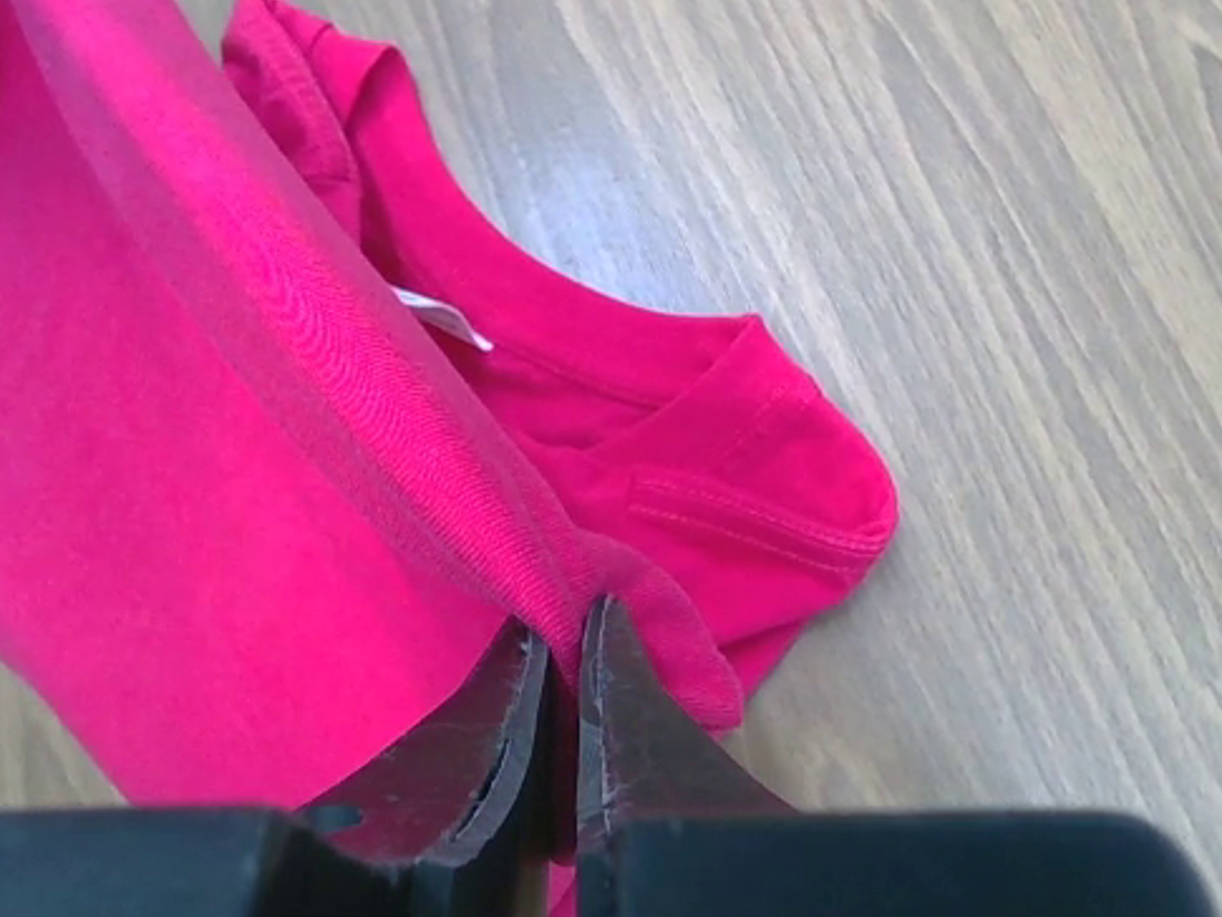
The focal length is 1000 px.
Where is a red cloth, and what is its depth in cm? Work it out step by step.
Location: (144, 421)
Edge pixels: (32, 684), (430, 145)
Span in pixels = sqrt((430 - 32)**2 + (684 - 145)**2) = 670 px
Real span ~ 19.3 cm
Distance = focal length * real span / span in pixels = 1000 * 19.3 / 670 = 28.8 cm
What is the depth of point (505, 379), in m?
0.284
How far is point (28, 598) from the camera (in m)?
0.272
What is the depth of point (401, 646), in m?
0.248
